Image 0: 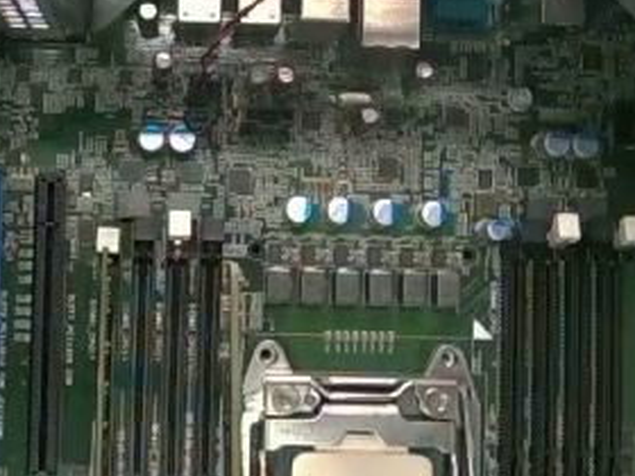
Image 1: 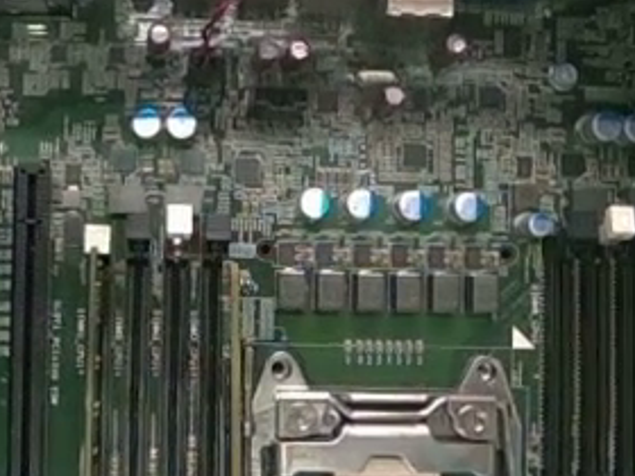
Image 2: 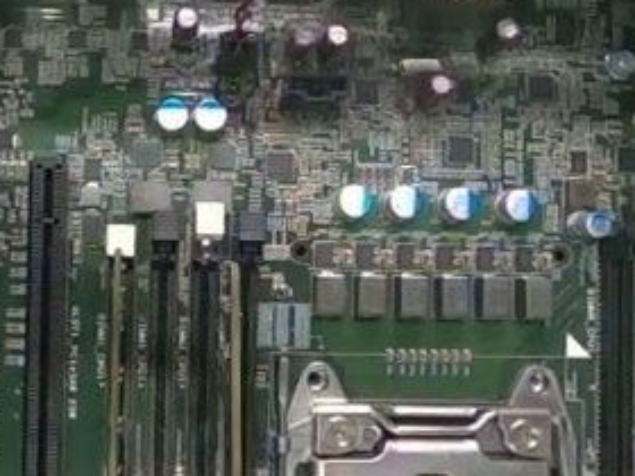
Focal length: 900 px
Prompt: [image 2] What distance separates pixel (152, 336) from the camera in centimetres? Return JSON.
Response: {"estimate_cm": 22.0}

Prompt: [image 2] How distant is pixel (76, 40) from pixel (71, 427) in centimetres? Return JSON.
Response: {"estimate_cm": 9.7}

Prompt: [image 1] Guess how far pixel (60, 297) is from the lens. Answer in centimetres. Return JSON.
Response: {"estimate_cm": 23.6}

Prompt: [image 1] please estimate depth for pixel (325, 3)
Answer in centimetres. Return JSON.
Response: {"estimate_cm": 23.8}

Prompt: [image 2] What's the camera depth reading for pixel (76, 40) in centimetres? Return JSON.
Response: {"estimate_cm": 22.1}

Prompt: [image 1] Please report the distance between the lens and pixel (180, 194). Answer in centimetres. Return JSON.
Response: {"estimate_cm": 24.0}

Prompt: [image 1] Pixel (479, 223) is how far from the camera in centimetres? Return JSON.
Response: {"estimate_cm": 25.7}

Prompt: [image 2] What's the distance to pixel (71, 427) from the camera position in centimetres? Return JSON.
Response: {"estimate_cm": 21.8}

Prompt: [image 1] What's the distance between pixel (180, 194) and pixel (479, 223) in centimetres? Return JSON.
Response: {"estimate_cm": 8.3}

